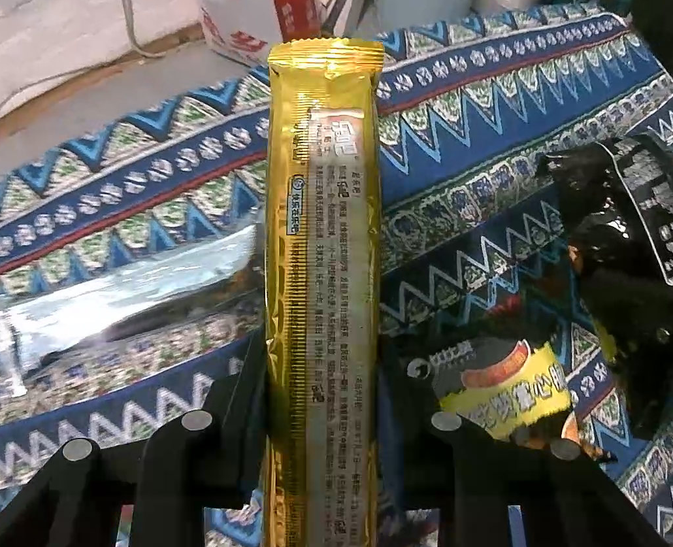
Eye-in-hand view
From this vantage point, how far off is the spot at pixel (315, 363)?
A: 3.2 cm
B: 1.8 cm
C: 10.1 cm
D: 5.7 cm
C
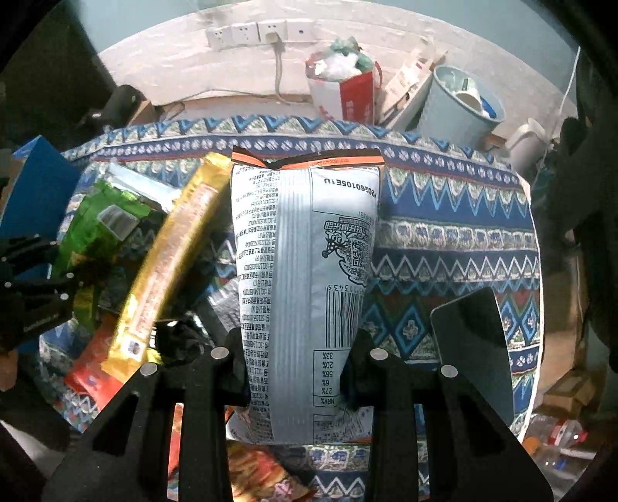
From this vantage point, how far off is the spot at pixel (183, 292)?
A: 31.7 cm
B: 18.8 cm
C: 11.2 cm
B
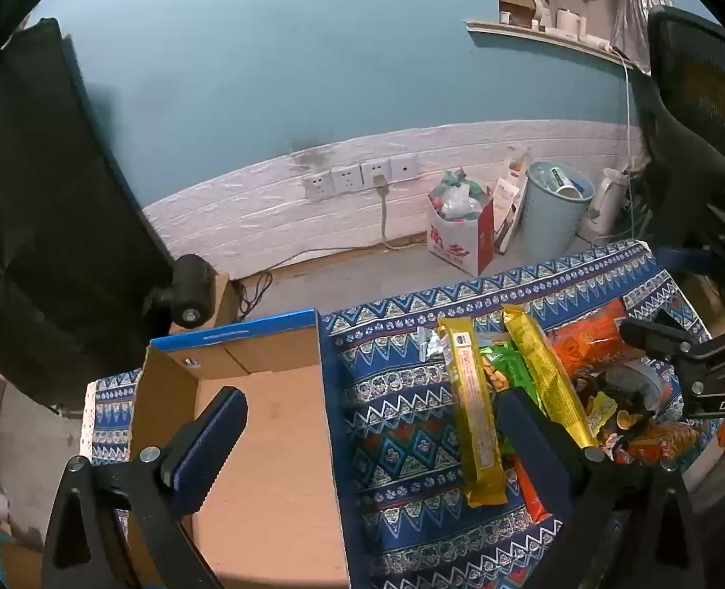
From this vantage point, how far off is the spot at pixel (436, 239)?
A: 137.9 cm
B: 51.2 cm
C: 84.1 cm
C
